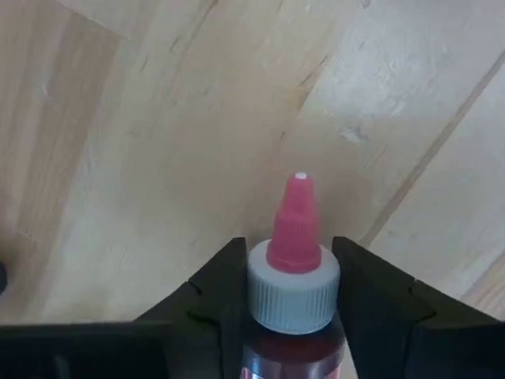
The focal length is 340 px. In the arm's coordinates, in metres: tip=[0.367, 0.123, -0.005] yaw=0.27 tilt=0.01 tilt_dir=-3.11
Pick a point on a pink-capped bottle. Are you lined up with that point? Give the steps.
Pink-capped bottle: at (294, 347)
Going straight down, the gripper lands at: (289, 249)
Error right in the picture ≈ -0.001 m
Error up in the picture ≈ -0.014 m
Picture right, in the arm's axes = (cos(yaw), sin(yaw)) = (cos(0.27), sin(0.27)) = (0.964, 0.267)
Picture up, in the arm's axes = (-sin(yaw), cos(yaw)) = (-0.267, 0.964)
Move = error right × picture right + error up × picture up = -0.001 × (0.964, 0.267) + (-0.014) × (-0.267, 0.964) = (0.003, -0.014) m
Target = tip + move = (0.367, 0.123) + (0.003, -0.014) = (0.370, 0.109) m
Distance to move = √(0.003² + (-0.014)²) = 0.014 m
Lined up (within 0.02 m)? 0.014 < 0.02, so yes
